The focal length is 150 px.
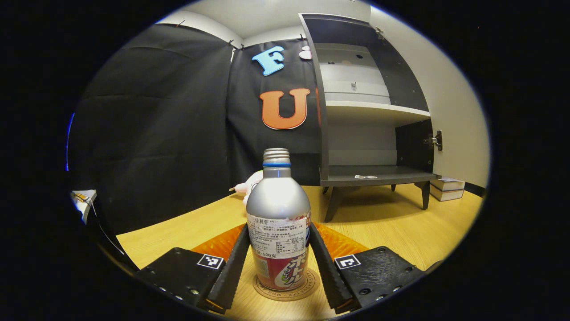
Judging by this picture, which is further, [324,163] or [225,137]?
[225,137]

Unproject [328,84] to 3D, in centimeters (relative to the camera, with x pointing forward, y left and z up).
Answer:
(51.7, -19.6, 38.8)

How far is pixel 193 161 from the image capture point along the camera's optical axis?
26.60 inches

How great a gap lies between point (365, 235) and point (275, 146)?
0.653 meters

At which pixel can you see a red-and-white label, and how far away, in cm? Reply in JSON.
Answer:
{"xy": [278, 223], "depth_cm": 10.4}

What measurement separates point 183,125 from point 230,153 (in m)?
0.360

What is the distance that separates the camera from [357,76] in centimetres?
48.1

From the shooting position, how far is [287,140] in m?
0.760

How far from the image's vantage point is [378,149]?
0.492 m

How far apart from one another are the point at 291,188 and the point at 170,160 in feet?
2.462

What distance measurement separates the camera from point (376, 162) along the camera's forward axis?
0.504m

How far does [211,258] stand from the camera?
68 millimetres

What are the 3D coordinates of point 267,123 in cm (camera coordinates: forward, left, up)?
(78.4, 9.4, 25.2)

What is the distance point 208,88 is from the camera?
69.3cm

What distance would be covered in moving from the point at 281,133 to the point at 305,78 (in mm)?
438

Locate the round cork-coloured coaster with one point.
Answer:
(286, 294)

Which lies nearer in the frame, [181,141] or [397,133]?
[397,133]

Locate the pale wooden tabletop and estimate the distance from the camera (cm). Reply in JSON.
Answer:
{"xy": [388, 228], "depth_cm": 24.9}

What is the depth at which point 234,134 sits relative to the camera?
2.740 feet

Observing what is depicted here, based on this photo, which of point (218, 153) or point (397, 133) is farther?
point (218, 153)
